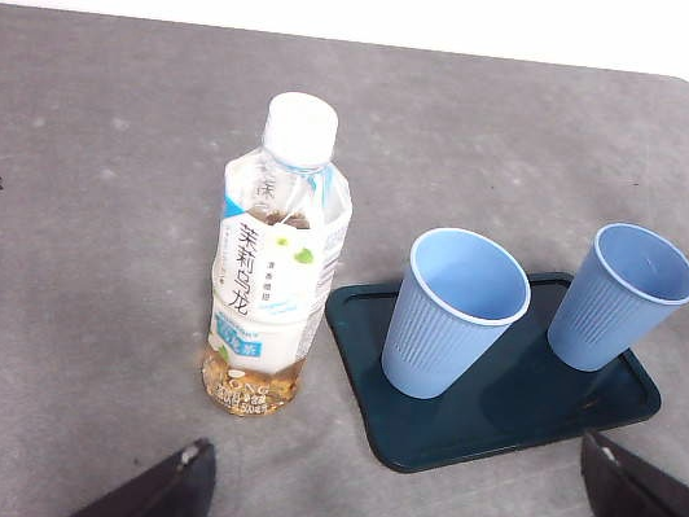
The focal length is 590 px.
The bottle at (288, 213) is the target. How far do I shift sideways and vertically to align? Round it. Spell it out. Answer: Left by five centimetres, then up by two centimetres.
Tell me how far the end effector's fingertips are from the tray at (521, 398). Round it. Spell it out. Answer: Thirty-five centimetres.
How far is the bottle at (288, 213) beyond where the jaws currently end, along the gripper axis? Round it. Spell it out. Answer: Sixteen centimetres.
